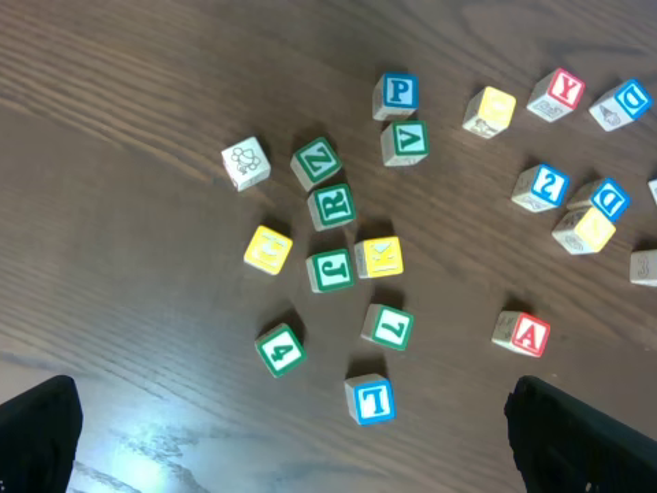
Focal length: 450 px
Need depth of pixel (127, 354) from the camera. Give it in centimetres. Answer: The depth is 34.6 cm.
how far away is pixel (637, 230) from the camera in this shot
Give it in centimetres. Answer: Maybe 45.1 cm.
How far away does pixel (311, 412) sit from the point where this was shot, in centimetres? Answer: That's 37.1 cm.
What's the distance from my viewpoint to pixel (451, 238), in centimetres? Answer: Somewhere near 41.2 cm.
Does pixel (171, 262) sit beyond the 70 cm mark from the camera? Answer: no
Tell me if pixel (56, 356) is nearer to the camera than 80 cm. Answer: yes
